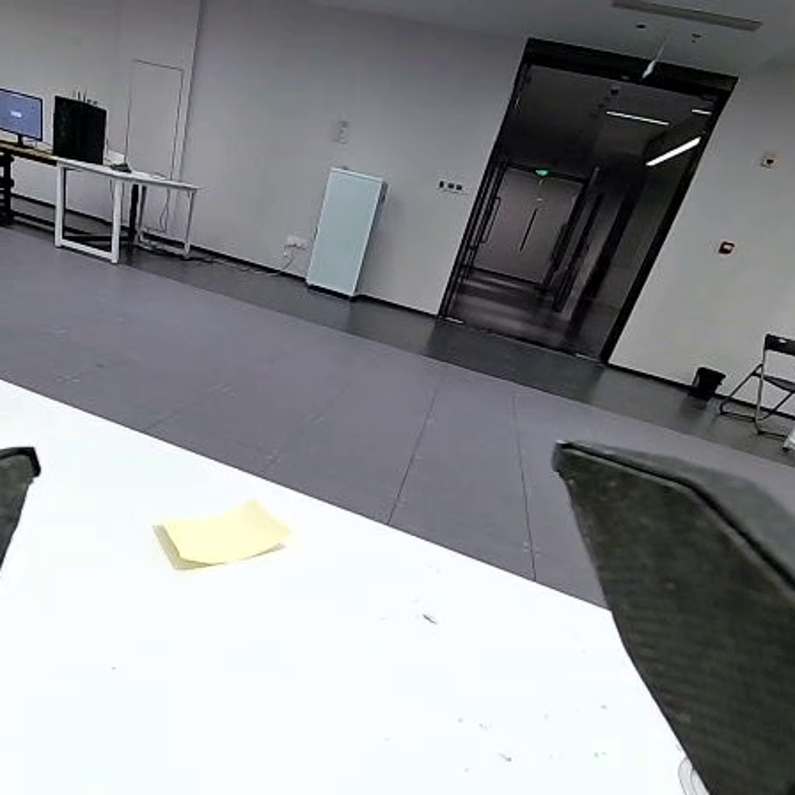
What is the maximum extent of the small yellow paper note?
0.092 metres.

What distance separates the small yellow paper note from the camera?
0.398 metres.

